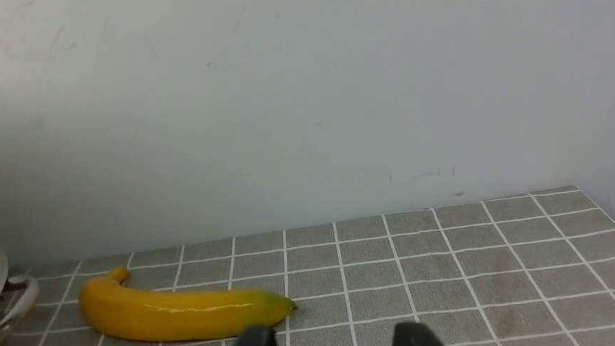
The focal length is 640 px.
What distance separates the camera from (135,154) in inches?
23.49

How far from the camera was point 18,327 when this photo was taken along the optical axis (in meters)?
0.538

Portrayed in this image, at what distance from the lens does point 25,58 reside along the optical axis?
1.802 feet

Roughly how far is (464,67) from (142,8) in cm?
28.5

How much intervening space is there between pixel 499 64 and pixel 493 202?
139 mm

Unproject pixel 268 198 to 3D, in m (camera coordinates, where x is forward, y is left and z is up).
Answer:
(0.629, 0.039, -0.025)

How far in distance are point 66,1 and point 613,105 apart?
500 millimetres

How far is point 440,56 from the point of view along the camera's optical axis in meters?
0.581

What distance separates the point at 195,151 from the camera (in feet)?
1.968

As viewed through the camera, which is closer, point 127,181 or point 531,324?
point 531,324

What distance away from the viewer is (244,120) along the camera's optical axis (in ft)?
1.940

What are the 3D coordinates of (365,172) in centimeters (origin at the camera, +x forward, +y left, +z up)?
(62.6, -5.6, 0.0)

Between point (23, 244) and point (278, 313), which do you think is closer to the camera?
point (278, 313)

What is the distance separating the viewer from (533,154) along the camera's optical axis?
2.082 ft

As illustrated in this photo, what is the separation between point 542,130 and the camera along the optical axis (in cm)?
62.3

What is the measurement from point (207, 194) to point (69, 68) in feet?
0.545

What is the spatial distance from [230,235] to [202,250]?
3.4 cm

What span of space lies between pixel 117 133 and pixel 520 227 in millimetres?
378

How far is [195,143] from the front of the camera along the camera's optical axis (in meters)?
0.597

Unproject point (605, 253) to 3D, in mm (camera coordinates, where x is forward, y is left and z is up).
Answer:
(532, -247, -67)

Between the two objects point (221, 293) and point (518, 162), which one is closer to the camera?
point (221, 293)
